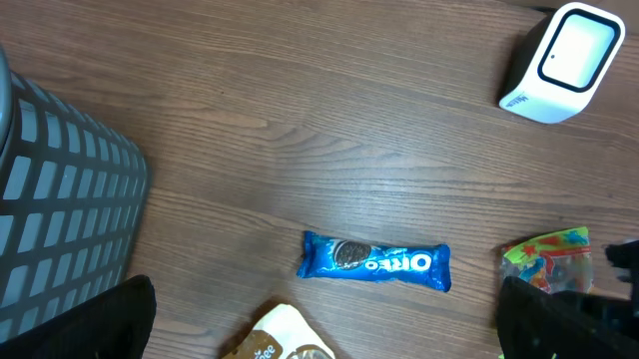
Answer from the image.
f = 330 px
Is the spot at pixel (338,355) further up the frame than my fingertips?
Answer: No
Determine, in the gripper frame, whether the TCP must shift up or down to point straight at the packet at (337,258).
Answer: Down
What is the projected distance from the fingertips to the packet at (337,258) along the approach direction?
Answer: 24.2 cm
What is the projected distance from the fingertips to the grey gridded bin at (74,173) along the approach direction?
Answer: 14.6 cm
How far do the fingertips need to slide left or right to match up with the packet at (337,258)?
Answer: Right: 2.0 cm
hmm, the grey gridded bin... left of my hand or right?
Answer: Left
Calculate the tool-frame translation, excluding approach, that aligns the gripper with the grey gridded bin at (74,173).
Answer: Left: 18.4 cm, down: 2.8 cm
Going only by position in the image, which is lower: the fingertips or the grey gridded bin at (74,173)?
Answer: The fingertips
